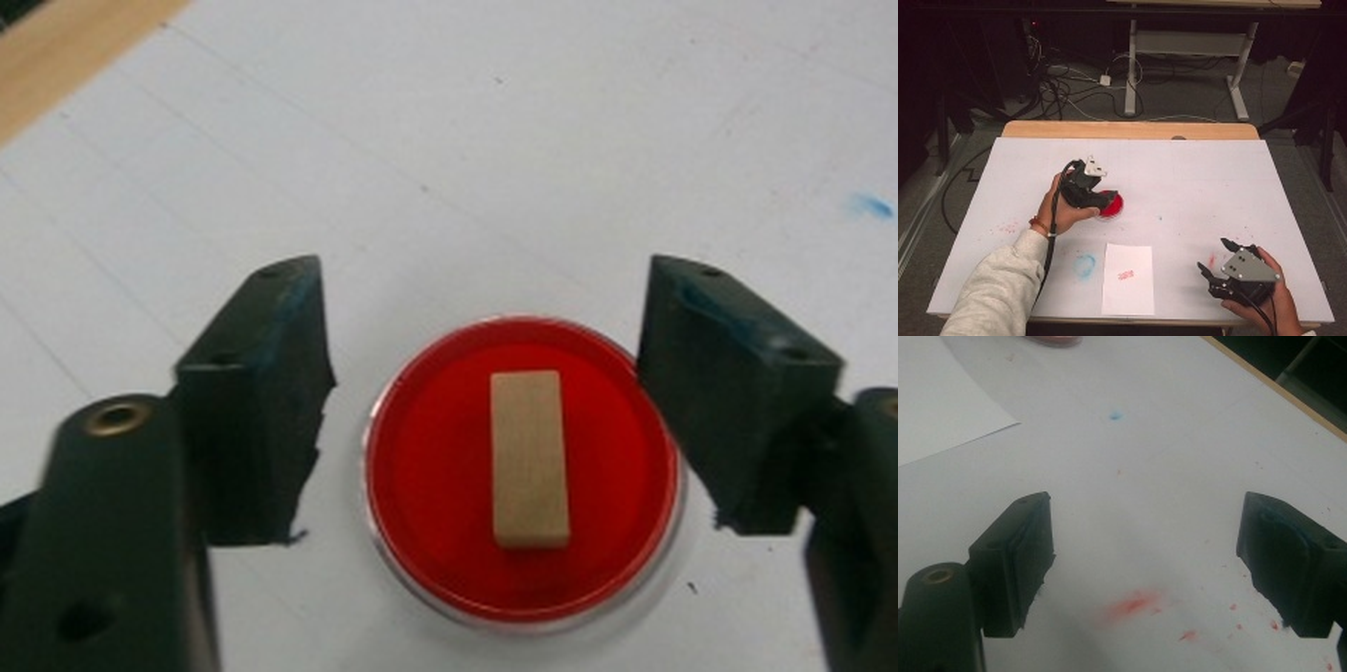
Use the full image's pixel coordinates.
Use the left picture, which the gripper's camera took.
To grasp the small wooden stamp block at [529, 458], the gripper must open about 1.5 cm.
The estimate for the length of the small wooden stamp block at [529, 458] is 3.6 cm.
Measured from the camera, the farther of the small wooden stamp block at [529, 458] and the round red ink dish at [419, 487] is the round red ink dish.
